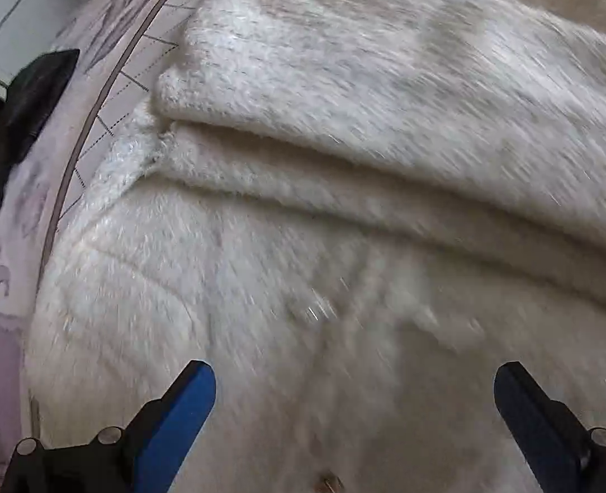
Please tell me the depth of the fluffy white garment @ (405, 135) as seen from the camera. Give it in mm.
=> 149 millimetres
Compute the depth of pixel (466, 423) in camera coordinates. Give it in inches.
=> 5.0 inches
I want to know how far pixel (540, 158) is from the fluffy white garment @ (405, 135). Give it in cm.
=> 6.5 centimetres
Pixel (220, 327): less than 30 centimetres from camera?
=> Yes
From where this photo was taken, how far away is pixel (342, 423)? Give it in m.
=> 0.147 metres
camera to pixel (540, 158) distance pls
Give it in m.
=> 0.124 metres
